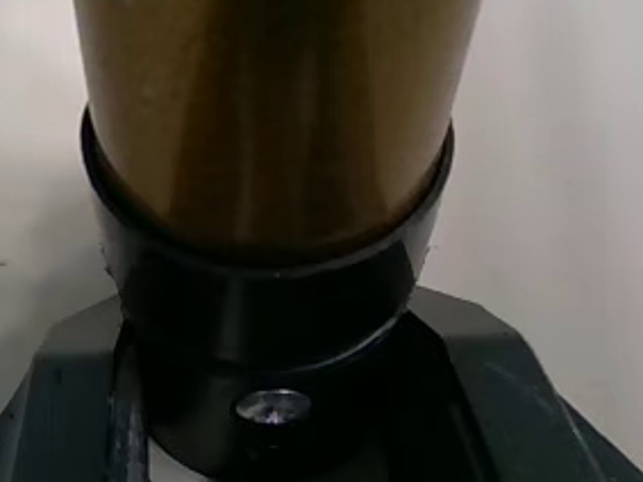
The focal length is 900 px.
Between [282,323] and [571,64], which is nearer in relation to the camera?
[282,323]

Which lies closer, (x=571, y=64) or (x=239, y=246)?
(x=239, y=246)

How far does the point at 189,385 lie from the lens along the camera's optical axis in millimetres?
78

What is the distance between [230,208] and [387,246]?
0.042ft

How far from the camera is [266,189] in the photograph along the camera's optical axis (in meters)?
0.061

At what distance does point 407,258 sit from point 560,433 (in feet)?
0.056

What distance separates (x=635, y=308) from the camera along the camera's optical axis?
11.6 centimetres

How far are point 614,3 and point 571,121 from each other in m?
0.032

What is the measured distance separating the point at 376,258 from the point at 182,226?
0.015 meters

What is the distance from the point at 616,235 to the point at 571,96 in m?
0.026

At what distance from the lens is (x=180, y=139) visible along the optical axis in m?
0.060

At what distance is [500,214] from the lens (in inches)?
4.87

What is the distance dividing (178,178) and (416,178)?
0.018m

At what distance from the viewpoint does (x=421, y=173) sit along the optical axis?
2.68 inches

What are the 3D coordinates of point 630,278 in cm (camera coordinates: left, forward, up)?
(-3.8, 11.9, -0.5)

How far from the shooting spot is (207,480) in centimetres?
9.4

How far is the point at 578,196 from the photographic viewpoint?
0.127 meters

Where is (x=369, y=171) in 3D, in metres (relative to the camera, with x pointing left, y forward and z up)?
(-0.003, 0.063, 0.005)

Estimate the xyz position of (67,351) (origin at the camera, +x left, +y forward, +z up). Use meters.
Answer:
(0.022, 0.075, -0.009)

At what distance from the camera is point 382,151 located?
62mm
